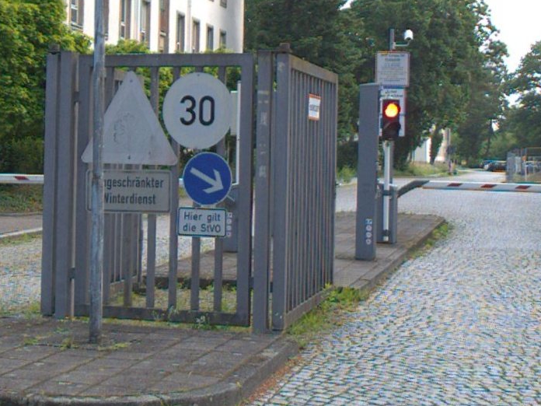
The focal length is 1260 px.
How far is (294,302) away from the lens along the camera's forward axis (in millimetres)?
10497

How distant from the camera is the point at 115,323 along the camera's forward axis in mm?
9694

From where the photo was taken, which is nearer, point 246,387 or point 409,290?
point 246,387

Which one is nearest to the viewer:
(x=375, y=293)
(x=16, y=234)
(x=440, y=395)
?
(x=440, y=395)

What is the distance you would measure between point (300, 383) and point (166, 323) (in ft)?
6.29

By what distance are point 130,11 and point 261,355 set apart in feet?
148

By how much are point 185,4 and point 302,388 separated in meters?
54.5

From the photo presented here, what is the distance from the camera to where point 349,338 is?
10383 millimetres

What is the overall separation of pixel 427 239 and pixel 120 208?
12078mm

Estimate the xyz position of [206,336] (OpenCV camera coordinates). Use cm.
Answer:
(-48, 94, 931)

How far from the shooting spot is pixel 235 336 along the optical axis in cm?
919

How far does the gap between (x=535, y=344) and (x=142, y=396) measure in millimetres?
4597

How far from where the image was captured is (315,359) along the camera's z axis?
9.19m

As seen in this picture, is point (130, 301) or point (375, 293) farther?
point (375, 293)

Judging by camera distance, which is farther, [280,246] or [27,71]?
[27,71]

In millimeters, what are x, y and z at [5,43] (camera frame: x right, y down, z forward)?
(-5505, -3158, 25650)

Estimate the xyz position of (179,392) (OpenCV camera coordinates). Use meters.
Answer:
(-0.51, 1.01, 7.08)

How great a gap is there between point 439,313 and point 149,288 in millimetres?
2927

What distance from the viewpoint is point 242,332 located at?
947 centimetres

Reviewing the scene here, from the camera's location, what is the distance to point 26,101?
26591 millimetres

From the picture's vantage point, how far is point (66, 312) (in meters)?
10.4

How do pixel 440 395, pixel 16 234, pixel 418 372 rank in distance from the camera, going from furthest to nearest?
pixel 16 234 > pixel 418 372 > pixel 440 395

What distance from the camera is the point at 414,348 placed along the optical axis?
9986 mm
